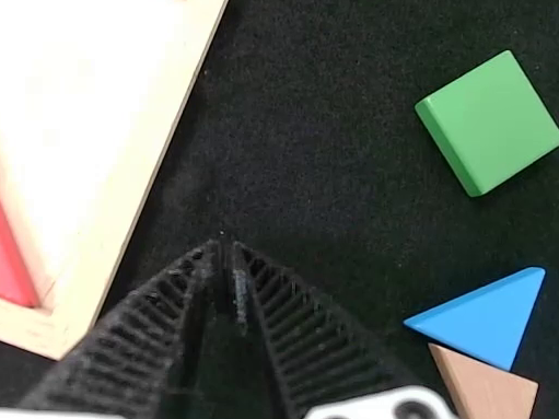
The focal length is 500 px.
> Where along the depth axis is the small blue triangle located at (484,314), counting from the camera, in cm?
15.6 centimetres
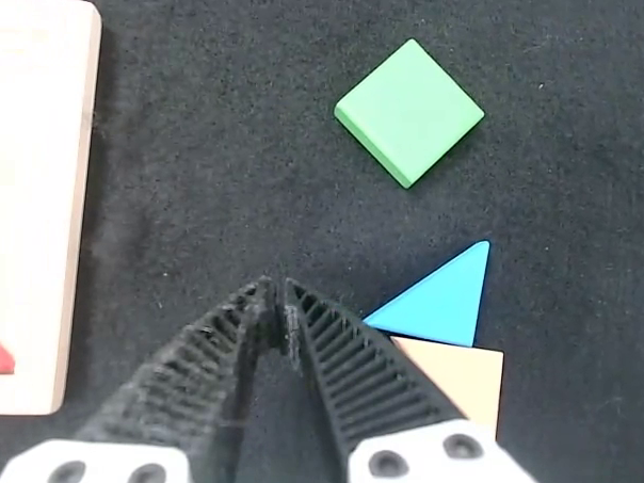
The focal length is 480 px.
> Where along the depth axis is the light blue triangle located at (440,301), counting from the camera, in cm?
15.2 centimetres
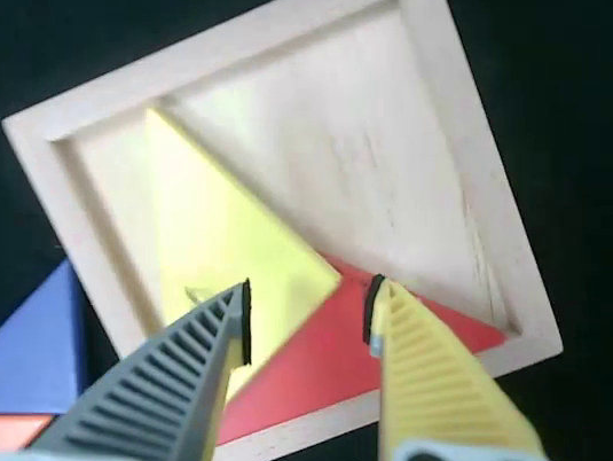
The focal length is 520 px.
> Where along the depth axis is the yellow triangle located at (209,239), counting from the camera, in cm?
14.6 centimetres
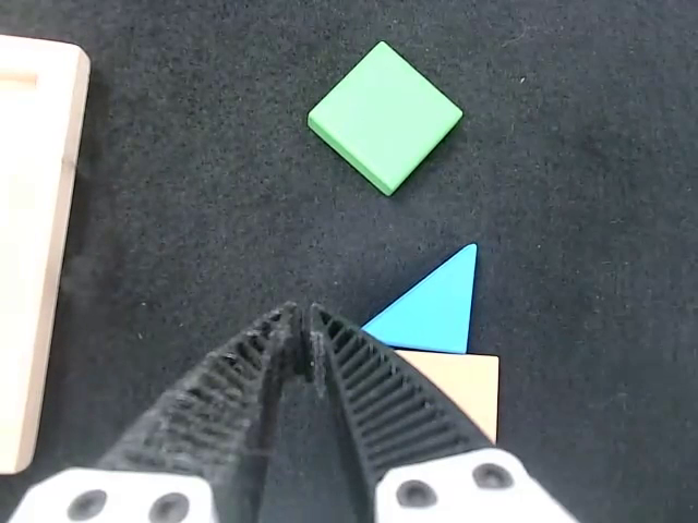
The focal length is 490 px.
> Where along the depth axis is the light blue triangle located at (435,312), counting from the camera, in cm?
15.0 centimetres
